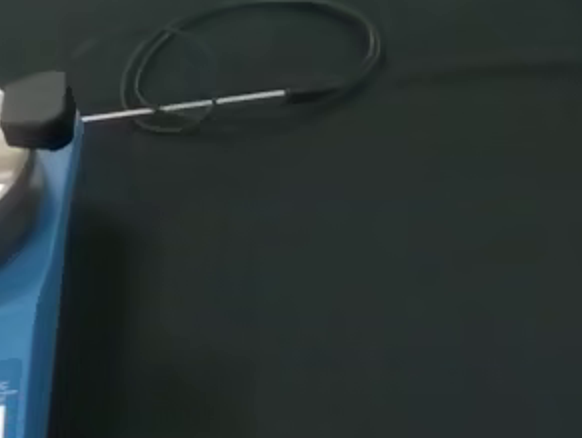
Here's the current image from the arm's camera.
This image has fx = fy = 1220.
Could you estimate how far the point at (x=453, y=407) is from the camera? [inches] Digits only.
=> 22.2
Camera distance of the point at (x=21, y=337)? [inches] Digits only.
=> 21.5
camera to the point at (x=477, y=11) distance pls
[inches] Digits only.
=> 31.5
Give an estimate of the distance between the point at (x=23, y=133) and the point at (x=453, y=407). [inches] Digits only.
=> 9.1
